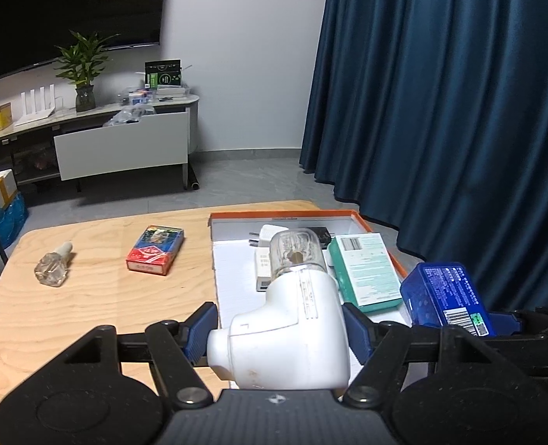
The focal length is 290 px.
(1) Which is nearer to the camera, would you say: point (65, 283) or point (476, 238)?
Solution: Point (65, 283).
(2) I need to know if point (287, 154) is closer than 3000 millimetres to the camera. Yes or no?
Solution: Yes.
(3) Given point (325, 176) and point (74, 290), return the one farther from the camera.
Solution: Point (325, 176).
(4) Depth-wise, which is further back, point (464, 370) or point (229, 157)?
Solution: Point (229, 157).
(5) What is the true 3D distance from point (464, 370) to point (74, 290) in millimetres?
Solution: 394 millimetres.
